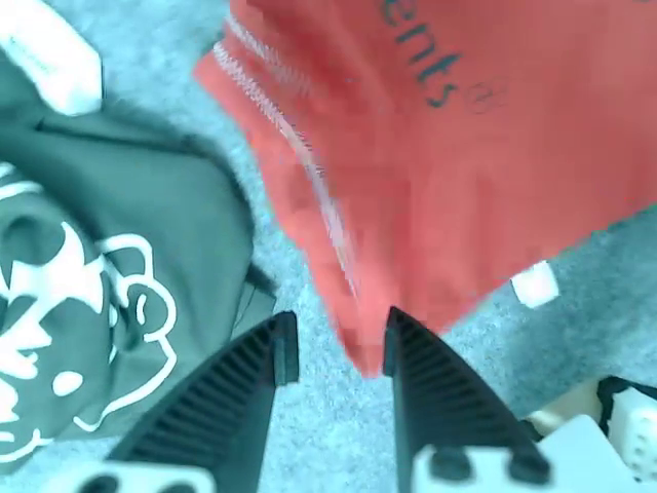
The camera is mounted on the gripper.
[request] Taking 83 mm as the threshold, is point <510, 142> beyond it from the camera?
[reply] Yep.
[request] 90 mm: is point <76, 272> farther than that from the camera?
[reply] Yep.
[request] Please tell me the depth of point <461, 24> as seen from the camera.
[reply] 180 mm.
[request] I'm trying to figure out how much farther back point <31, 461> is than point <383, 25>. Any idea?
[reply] 91 mm.
